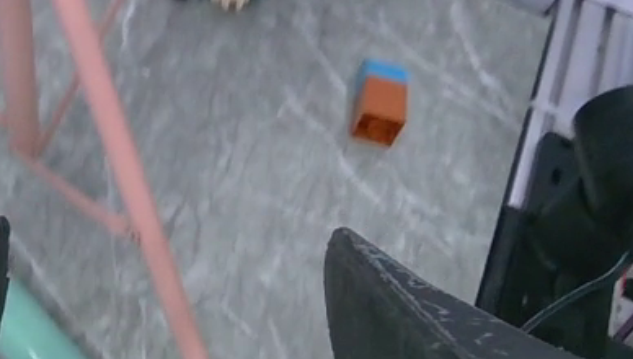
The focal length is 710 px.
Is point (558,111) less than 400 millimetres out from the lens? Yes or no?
No
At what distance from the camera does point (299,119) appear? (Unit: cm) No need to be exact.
~54 centimetres
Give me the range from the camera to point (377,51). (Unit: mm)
~600 millimetres
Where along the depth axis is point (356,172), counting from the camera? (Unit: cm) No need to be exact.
~52 centimetres
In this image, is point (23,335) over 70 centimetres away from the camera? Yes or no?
No
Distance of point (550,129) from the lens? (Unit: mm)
~600 millimetres
